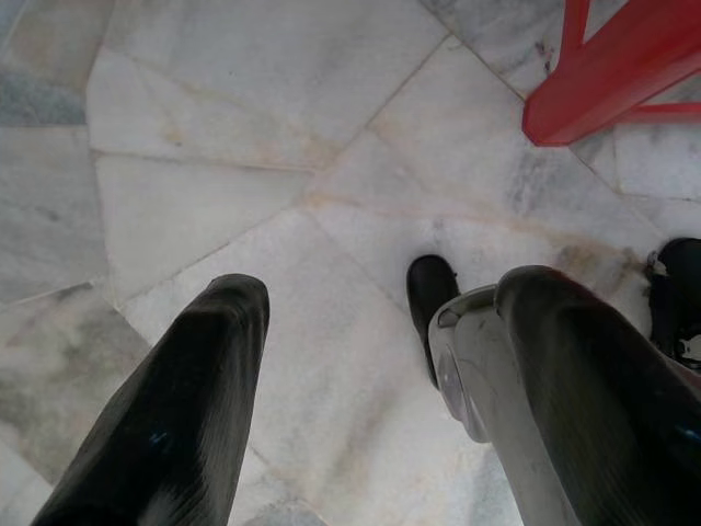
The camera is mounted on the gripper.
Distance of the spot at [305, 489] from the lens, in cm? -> About 66.2cm.
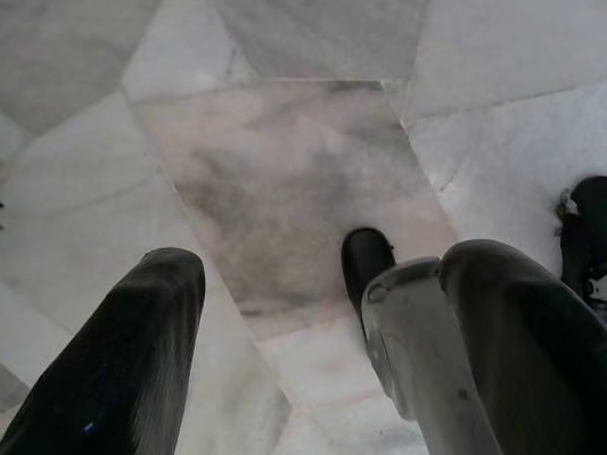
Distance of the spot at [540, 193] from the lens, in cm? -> About 59.5cm.
